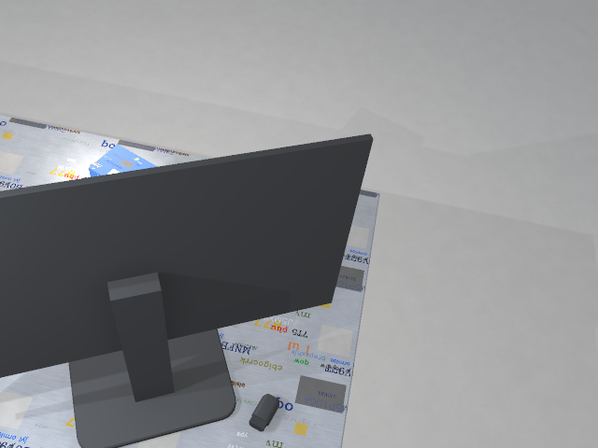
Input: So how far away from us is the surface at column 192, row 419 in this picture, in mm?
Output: about 908mm
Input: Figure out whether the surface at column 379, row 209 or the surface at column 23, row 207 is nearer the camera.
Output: the surface at column 23, row 207
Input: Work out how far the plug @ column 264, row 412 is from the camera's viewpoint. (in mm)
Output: about 915mm
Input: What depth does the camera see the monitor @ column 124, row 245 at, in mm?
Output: about 683mm
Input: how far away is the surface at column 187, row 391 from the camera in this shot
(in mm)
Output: about 933mm
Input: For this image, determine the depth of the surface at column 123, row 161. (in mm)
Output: about 1003mm
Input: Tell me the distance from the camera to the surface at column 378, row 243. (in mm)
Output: about 2030mm
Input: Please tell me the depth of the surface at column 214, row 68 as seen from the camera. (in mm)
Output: about 2482mm
